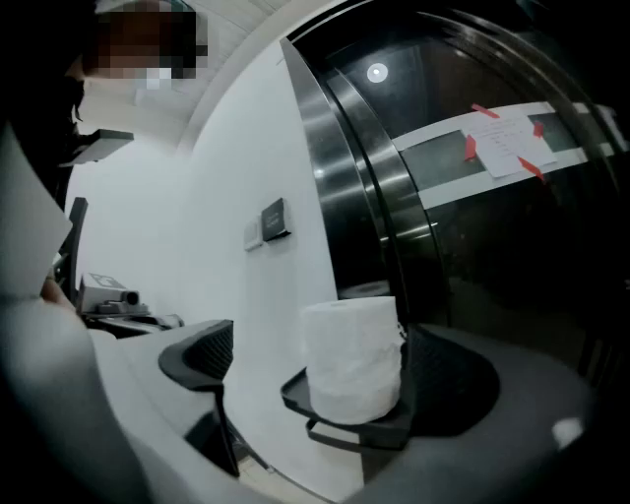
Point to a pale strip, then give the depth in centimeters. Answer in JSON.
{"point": [427, 131], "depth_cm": 30.7}
